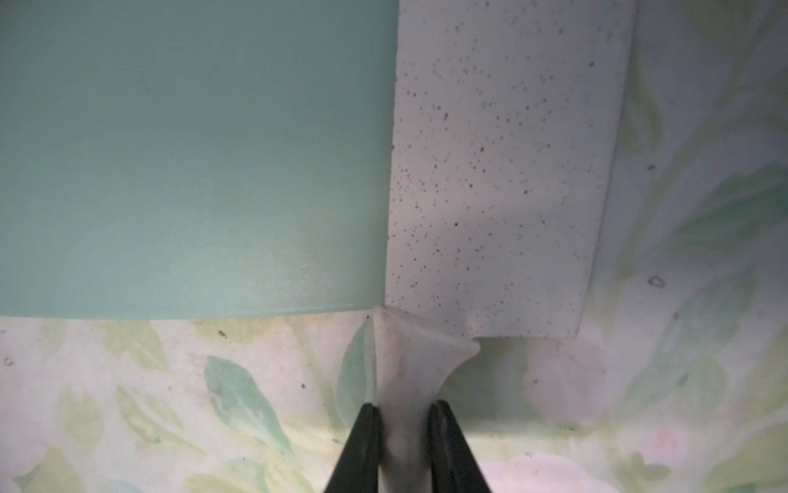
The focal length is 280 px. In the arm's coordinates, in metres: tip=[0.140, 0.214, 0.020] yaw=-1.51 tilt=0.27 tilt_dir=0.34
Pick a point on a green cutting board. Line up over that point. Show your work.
Green cutting board: at (195, 122)
Spot straight below the gripper: (394, 407)
Gap right in the picture ~ -0.063 m
Gap up in the picture ~ 0.088 m
Picture right, in the arm's axes = (cos(yaw), sin(yaw)) = (cos(-1.51), sin(-1.51)) = (0.061, -0.998)
Picture up, in the arm's axes = (-sin(yaw), cos(yaw)) = (0.998, 0.061)
Move = gap right * picture right + gap up * picture up = -0.063 * (0.061, -0.998) + 0.088 * (0.998, 0.061) = (0.084, 0.068) m
Target = tip + move = (0.140, 0.214) + (0.084, 0.068) = (0.224, 0.282) m
Distance to move = sqrt(0.084**2 + 0.068**2) = 0.108 m
Lined up before the move (within 0.02 m)? 0.108 >= 0.02, so no
